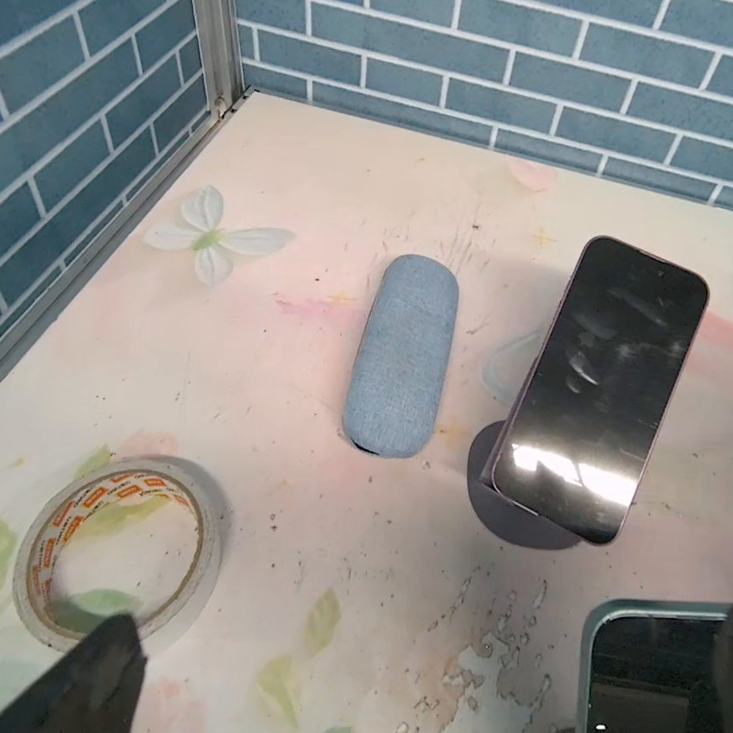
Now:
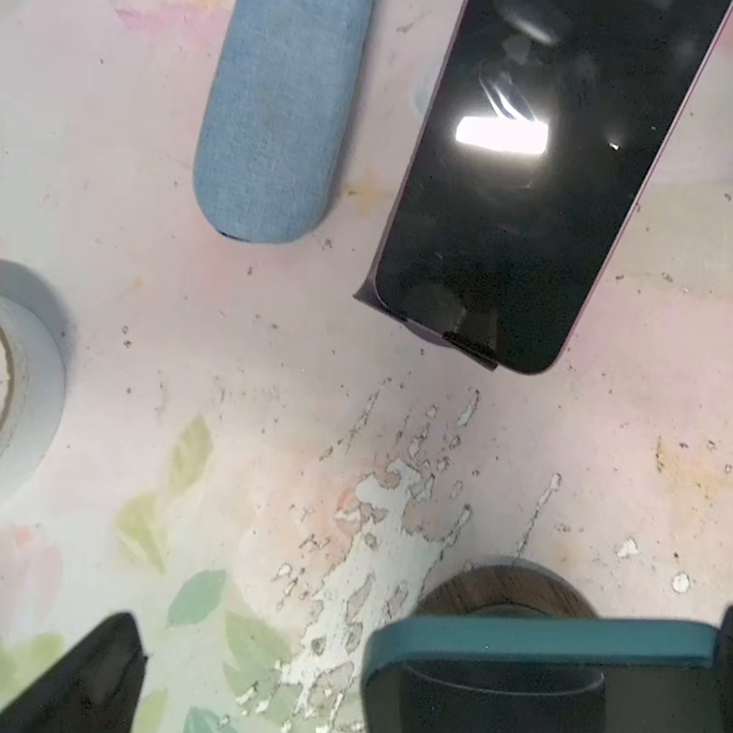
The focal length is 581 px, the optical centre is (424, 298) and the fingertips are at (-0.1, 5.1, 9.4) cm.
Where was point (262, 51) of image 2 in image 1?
[395, 333]
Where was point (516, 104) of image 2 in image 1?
[587, 369]
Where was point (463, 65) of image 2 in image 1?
[555, 345]
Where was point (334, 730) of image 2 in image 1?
out of view
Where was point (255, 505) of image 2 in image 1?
[376, 668]
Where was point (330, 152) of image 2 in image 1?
[436, 399]
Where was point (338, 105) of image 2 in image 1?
[441, 371]
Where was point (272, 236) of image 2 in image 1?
[398, 451]
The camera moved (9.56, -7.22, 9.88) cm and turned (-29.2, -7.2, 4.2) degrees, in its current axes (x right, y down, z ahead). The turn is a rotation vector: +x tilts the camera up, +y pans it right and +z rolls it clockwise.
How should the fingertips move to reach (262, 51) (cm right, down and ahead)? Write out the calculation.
Match in image 1: (395, 333)
Lens distortion: small
Corrected for the turn = (395, 333) rotated by (29.2, 7.2, -4.2) degrees = (462, 17)
Disparity in x = 462 - 262 = 200 px
Pixels from centre = 462 - 424 = 38 px
Depth = (focal length × move right - pixels from centre × move ahead) / disparity = (581 × 9.56 - 38 × 9.88) / 200 = (5554.36 - 375.44) / 200 = 5178.92 / 200 = 25.9 cm
Right of the camera ≈ -7.3 cm
Down from the camera ≈ -10.3 cm
Offset = (right, down, depth) - fingertips = (-7.3, -10.3, 25.9) - (-0.1, 5.1, 9.4) = (-7.2, -15.4, 16.5) cm
Between the fingers? no
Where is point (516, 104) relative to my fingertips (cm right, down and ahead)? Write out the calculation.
Match in image 1: (587, 369)
Lens distortion: small
Corrected for the turn = (587, 369) rotated by (29.2, 7.2, -4.2) degrees = (681, 39)
Disparity in x = 681 - 516 = 165 px
Pixels from centre = 681 - 424 = 257 px
Depth = (focal length × move right - pixels from centre × move ahead) / disparity = (581 × 9.56 - 257 × 9.88) / 165 = (5554.36 - 2539.16) / 165 = 3015.2 / 165 = 18.3 cm
Right of the camera ≈ 2.9 cm
Down from the camera ≈ -5.7 cm
Offset = (right, down, depth) - fingertips = (2.9, -5.7, 18.3) - (-0.1, 5.1, 9.4) = (3.0, -10.8, 8.9) cm
Between the fingers? no
